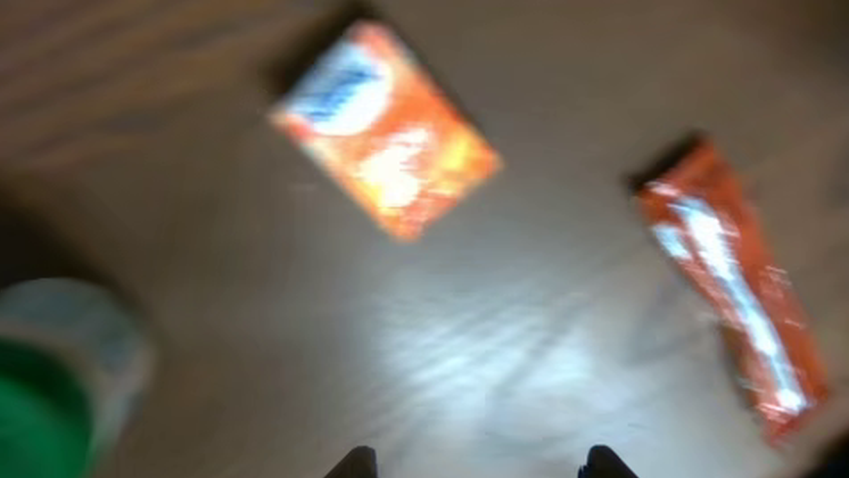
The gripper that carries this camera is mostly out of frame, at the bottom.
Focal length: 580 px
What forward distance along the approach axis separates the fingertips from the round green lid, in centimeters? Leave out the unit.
6.9
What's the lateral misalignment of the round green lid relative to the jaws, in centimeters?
15.4 to the left
